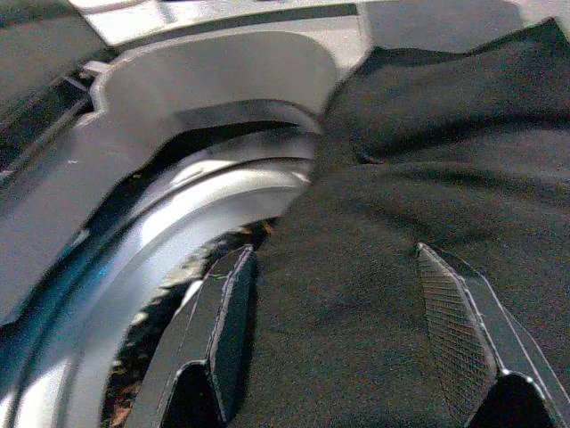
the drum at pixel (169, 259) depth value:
0.409 metres.
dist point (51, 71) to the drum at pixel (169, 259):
0.212 metres.
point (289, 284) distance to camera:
0.109 metres.
